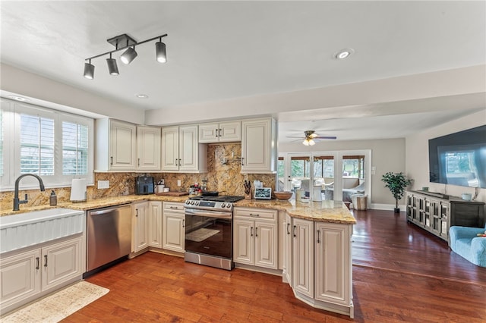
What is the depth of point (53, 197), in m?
2.764
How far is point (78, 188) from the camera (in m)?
3.006
